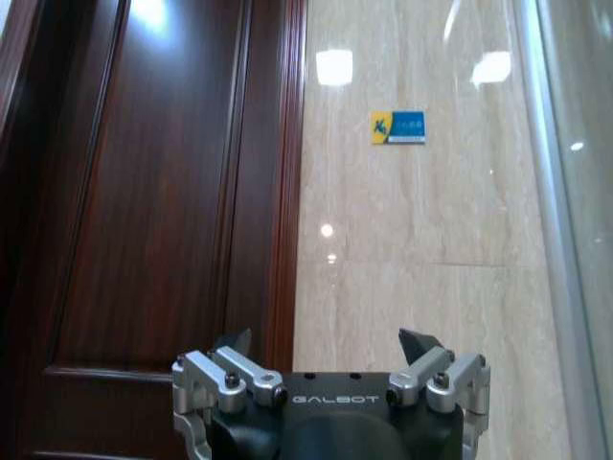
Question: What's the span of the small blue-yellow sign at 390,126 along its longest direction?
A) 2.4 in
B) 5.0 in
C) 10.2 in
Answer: B)

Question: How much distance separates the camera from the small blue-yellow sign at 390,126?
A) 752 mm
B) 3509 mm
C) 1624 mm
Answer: A)

